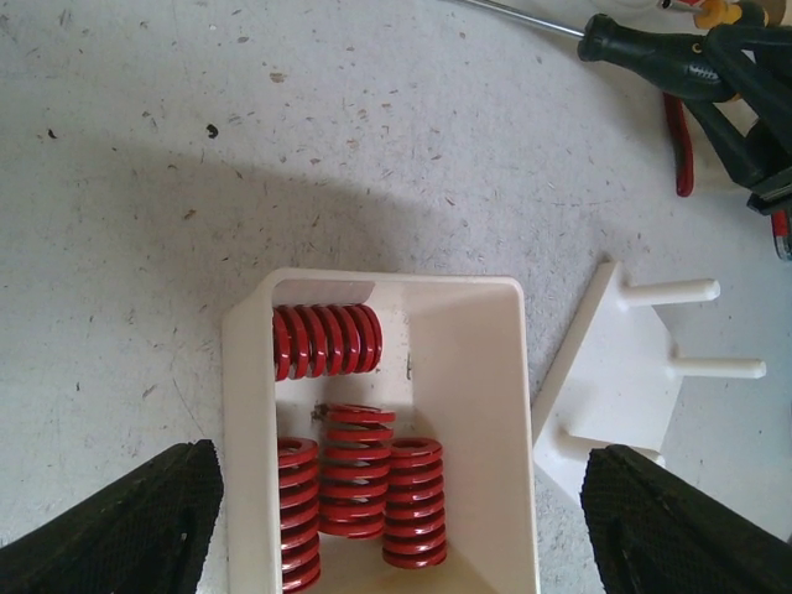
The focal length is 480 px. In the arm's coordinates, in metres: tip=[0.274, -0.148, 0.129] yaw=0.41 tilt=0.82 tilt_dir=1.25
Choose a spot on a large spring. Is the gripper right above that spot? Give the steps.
Large spring: at (413, 545)
Where the gripper would land: (240, 421)
Offset right in the picture ≈ 0.069 m
Offset up in the picture ≈ -0.054 m
Picture right, in the arm's axes = (cos(yaw), sin(yaw)) = (cos(0.41), sin(0.41)) = (0.917, 0.399)
Picture up, in the arm's axes = (-sin(yaw), cos(yaw)) = (-0.399, 0.917)
Move = offset right × picture right + offset up × picture up = 0.069 × (0.917, 0.399) + (-0.054) × (-0.399, 0.917) = (0.085, -0.022) m
Target = tip + move = (0.274, -0.148) + (0.085, -0.022) = (0.359, -0.170) m
Distance to move = √(0.085² + (-0.022)²) = 0.088 m
Lined up (within 0.02 m)? 0.088 ≥ 0.02, so no
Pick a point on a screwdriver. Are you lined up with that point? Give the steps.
Screwdriver: at (666, 58)
Where the gripper would land: (240, 421)
Offset right in the picture ≈ 0.208 m
Offset up in the picture ≈ 0.192 m
Picture right, in the arm's axes = (cos(yaw), sin(yaw)) = (cos(0.41), sin(0.41)) = (0.917, 0.399)
Picture up, in the arm's axes = (-sin(yaw), cos(yaw)) = (-0.399, 0.917)
Move = offset right × picture right + offset up × picture up = 0.208 × (0.917, 0.399) + 0.192 × (-0.399, 0.917) = (0.114, 0.259) m
Target = tip + move = (0.274, -0.148) + (0.114, 0.259) = (0.388, 0.111) m
Distance to move = √(0.114² + 0.259²) = 0.283 m
Lined up (within 0.02 m)? 0.283 ≥ 0.02, so no
